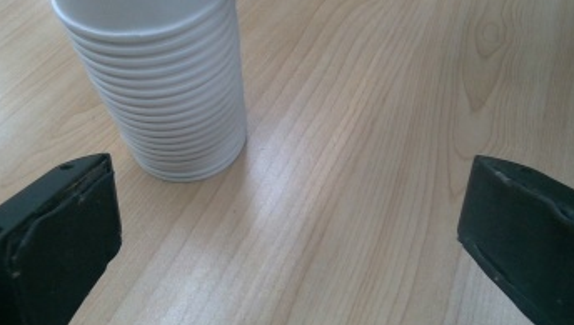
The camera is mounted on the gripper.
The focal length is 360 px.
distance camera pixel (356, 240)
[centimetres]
About 19.0 centimetres.

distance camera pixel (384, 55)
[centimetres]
About 27.2 centimetres.

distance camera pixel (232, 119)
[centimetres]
About 19.1 centimetres.

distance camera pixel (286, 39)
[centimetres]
About 28.0 centimetres.

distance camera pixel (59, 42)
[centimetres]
About 27.0 centimetres.

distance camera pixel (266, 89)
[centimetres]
About 24.9 centimetres.

